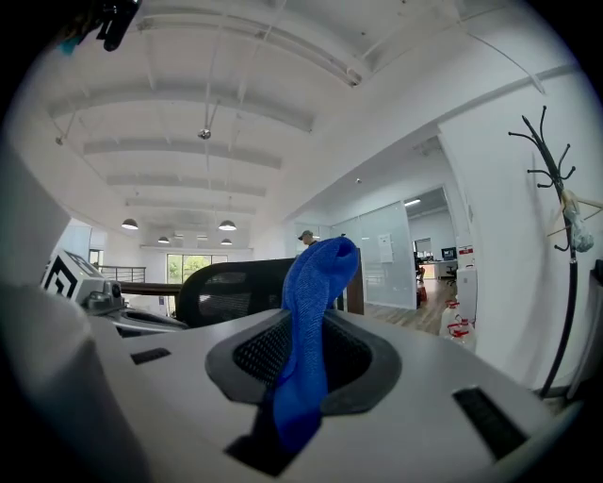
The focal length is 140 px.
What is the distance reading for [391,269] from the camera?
2.973 m

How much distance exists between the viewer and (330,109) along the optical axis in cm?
187.0

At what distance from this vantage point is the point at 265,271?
10.81 inches

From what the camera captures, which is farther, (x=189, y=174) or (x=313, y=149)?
(x=189, y=174)

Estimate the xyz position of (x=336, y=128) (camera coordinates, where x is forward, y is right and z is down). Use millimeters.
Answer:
(1758, 465, -1631)

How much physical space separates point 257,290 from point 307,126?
9.787 feet

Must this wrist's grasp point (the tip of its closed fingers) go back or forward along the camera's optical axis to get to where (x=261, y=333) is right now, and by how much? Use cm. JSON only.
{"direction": "back", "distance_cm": 3.9}

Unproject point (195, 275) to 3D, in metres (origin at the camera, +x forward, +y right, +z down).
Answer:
(0.270, -0.247, 0.081)

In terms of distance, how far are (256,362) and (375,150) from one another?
172.7 cm

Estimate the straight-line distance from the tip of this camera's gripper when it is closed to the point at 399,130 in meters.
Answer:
1.659

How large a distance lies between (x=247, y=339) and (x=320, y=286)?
0.199 feet

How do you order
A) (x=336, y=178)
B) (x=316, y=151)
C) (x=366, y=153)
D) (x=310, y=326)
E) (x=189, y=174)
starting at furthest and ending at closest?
(x=189, y=174) → (x=316, y=151) → (x=336, y=178) → (x=366, y=153) → (x=310, y=326)

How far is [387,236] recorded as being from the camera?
10.101 feet

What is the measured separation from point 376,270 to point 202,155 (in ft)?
16.791

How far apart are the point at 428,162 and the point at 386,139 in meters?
2.055

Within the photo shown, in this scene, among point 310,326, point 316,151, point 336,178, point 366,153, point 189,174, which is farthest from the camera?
point 189,174

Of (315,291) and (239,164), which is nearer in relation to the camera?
(315,291)

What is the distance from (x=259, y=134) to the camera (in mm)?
2484

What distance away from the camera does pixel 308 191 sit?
7.862 feet

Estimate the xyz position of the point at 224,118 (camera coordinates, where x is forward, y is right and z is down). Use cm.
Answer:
(195.8, -149.3, -225.6)

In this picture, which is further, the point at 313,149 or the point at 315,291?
the point at 313,149

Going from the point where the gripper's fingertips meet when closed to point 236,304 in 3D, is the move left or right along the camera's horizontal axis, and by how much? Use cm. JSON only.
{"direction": "left", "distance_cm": 12.3}

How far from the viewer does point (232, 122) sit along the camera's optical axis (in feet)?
6.814

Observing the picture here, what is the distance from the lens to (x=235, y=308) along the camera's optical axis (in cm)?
24.2

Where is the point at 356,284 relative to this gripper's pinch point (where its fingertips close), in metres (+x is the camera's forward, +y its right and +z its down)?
(1.446, 0.601, 0.461)

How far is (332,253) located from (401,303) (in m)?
3.615

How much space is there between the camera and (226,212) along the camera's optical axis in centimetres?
506.1
